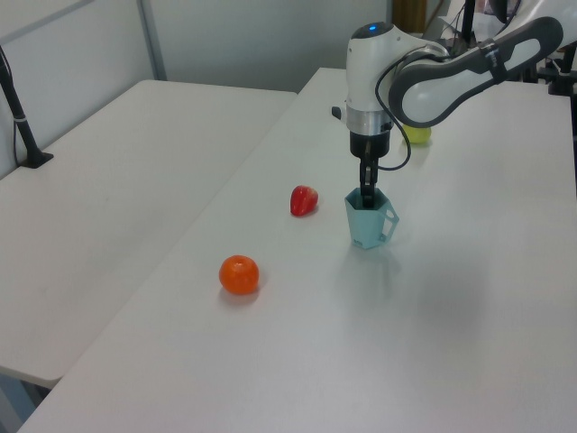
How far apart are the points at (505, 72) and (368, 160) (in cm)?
29.0
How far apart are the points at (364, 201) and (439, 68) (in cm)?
34.5
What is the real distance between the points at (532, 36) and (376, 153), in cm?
32.6
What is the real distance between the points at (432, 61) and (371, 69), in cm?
10.2
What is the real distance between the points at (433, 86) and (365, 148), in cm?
20.9
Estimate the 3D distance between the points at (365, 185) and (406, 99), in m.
0.222
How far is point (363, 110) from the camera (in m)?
0.956
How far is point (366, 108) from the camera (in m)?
0.952
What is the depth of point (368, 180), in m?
1.024
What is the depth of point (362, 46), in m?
0.895
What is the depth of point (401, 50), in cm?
90.7
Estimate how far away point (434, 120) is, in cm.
85.7
